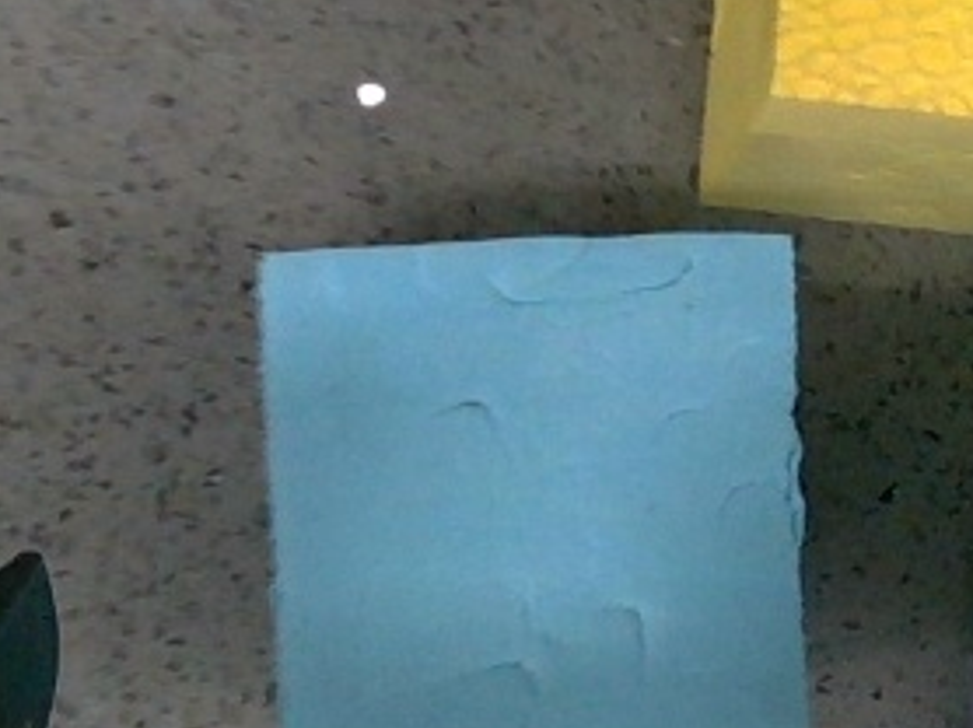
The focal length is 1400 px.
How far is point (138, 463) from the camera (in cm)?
20.8
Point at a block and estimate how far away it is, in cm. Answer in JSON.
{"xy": [537, 509], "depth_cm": 15.1}
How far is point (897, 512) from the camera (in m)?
0.205
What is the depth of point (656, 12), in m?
0.216
